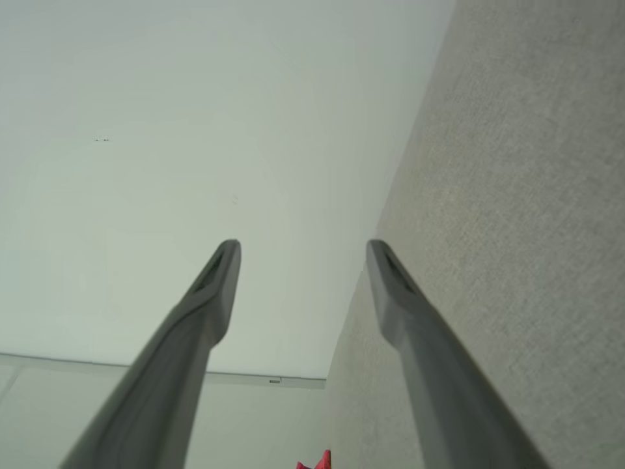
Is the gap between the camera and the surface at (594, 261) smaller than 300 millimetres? Yes.
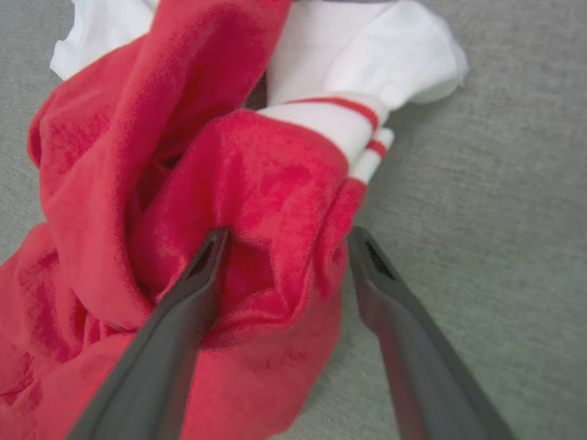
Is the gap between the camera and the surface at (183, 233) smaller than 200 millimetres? Yes.
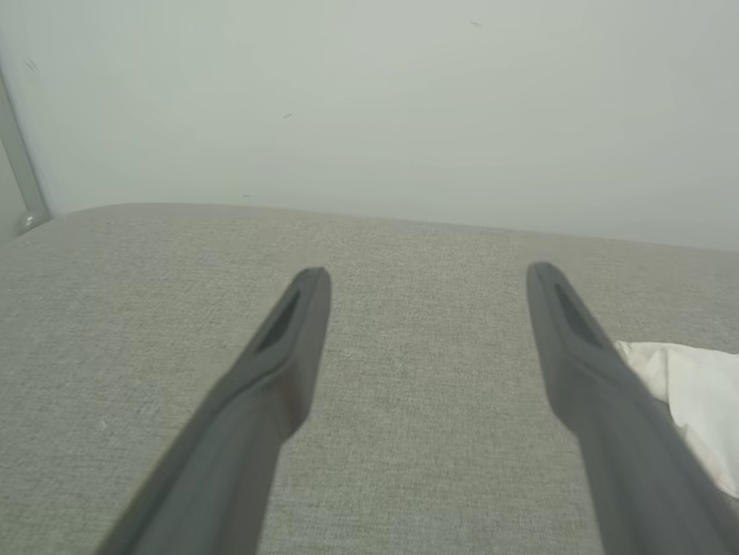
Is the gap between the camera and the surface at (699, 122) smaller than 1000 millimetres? Yes.
